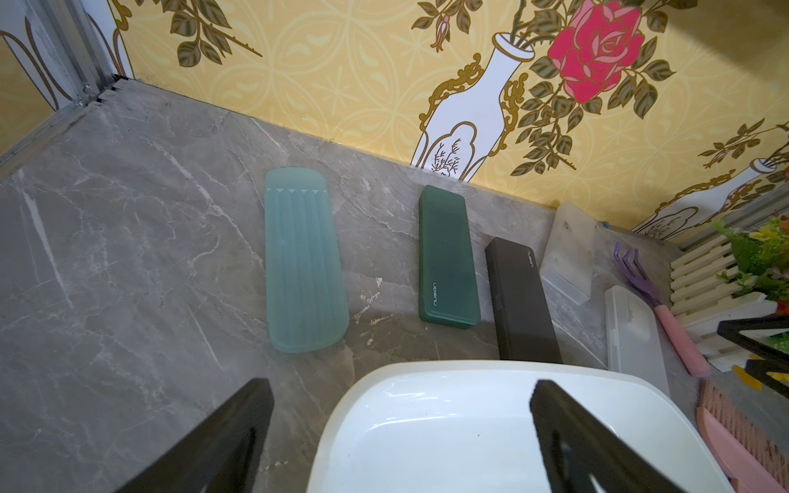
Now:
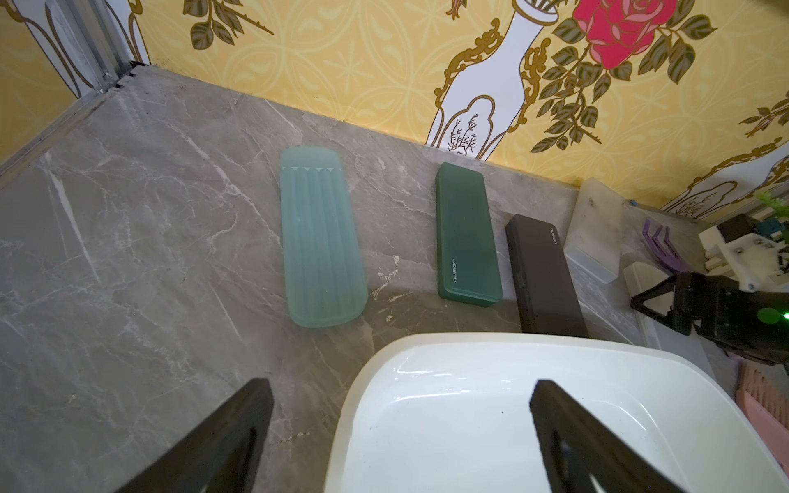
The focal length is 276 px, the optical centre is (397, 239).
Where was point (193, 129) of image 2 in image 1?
[177, 147]
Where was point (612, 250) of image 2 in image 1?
[585, 273]
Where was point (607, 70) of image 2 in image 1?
[579, 104]
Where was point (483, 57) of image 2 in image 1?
[466, 87]
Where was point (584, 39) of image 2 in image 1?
[558, 75]
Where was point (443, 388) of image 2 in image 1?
[421, 412]
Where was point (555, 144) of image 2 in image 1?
[533, 169]
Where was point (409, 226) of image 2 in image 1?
[392, 248]
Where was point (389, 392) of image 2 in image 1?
[368, 418]
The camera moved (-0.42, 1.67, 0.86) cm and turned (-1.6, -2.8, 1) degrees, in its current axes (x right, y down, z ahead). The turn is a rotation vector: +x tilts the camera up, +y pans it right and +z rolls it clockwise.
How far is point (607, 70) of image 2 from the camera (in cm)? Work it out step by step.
Match in image 1: (579, 104)
Lens distortion: small, but non-square pixels can throw off triangulation
Estimated depth ≈ 39.9 cm
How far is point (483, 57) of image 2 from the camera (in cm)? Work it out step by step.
Match in image 1: (466, 87)
Lens distortion: small, but non-square pixels can throw off triangulation
Estimated depth ≈ 38.7 cm
